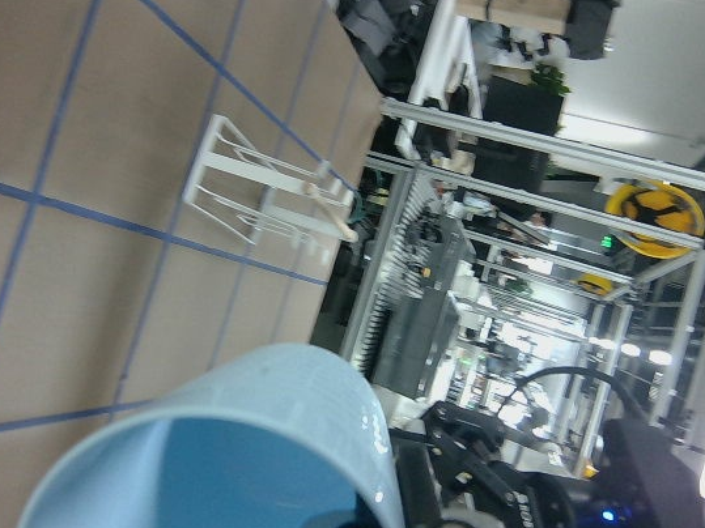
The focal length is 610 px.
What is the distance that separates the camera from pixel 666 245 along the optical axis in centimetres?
193.6

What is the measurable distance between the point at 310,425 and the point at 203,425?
0.08 metres

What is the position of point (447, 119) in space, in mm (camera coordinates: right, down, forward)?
(227, -344, 1448)

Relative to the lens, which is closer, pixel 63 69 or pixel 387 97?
pixel 63 69

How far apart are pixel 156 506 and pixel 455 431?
325 mm

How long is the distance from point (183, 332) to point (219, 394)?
831 mm

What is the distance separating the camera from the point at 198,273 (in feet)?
3.01

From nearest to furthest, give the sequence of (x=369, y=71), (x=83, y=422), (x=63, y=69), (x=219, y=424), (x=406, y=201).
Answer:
(x=219, y=424)
(x=63, y=69)
(x=83, y=422)
(x=369, y=71)
(x=406, y=201)

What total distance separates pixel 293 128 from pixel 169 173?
35.0 cm

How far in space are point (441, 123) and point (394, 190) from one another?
0.66m

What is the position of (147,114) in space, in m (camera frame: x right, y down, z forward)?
(-0.239, -0.174, 0.703)

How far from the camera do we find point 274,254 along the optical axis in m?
1.16

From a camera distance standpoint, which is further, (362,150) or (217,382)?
(362,150)

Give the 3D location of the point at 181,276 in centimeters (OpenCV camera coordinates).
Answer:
(-24.8, 1.8, 87.5)

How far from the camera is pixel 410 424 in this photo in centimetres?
46.5

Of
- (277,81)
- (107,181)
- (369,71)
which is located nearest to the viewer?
(107,181)

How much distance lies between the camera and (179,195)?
813mm

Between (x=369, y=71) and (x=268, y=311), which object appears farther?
(x=369, y=71)

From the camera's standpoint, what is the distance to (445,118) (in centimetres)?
144.9

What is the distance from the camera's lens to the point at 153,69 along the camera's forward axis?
27.27 inches

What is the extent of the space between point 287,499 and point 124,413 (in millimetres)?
718

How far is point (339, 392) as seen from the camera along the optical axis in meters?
0.16

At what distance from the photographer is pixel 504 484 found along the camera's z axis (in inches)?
16.47
